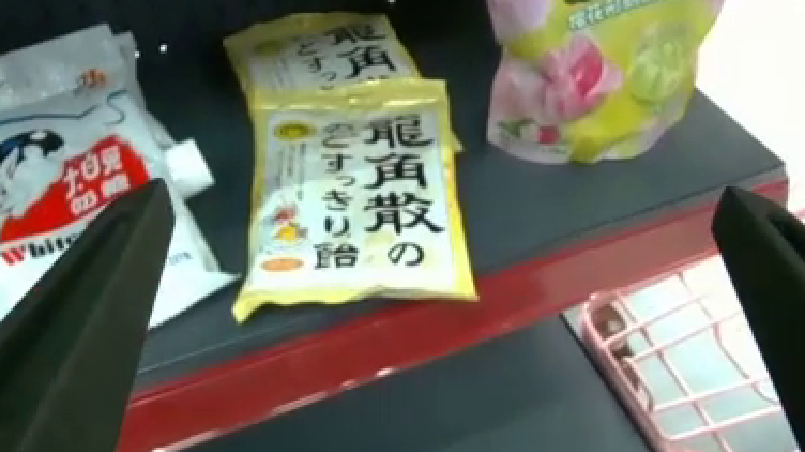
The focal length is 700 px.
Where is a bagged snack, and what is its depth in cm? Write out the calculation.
Pixel: (356, 223)
Opposite edges: (254, 205), (454, 187)
Apparent size = sqrt((454 - 254)**2 + (205 - 187)**2) = 201 px
True size ~ 12.0 cm
Distance = focal length * true size / apparent size = 700 * 12.0 / 201 = 41.8 cm
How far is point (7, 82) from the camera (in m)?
0.435
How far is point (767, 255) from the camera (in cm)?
11.1
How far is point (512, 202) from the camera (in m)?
0.454
